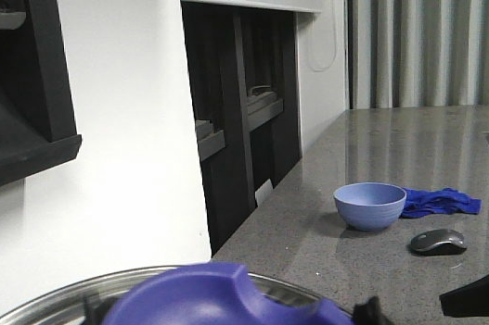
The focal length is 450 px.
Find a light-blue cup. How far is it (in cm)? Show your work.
Pixel: (368, 206)
Edges: (336, 206), (404, 206)
Size in the image = 404 - 336 = 68 px
Physical size ≈ 13.2 cm
Depth = focal length · physical size / size in the image = 450 · 13.2 / 68 = 87.4 cm
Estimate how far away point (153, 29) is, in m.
0.674
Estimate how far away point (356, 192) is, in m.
1.012
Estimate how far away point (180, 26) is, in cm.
74.8
